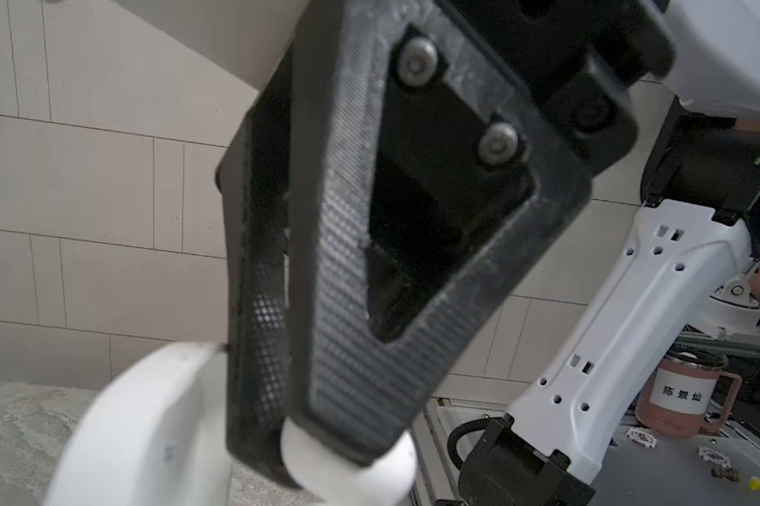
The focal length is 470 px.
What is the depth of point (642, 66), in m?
0.101
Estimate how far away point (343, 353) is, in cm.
6.8
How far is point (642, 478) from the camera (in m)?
0.601
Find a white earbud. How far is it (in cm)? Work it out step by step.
Location: (358, 485)
Opposite edges: (285, 463), (416, 471)
Span in the image = √((416 - 285)² + (471 - 463)²) = 131 px
True span ≈ 2.0 cm
Depth = focal length × true span / span in the image = 470 × 2.0 / 131 = 7.2 cm
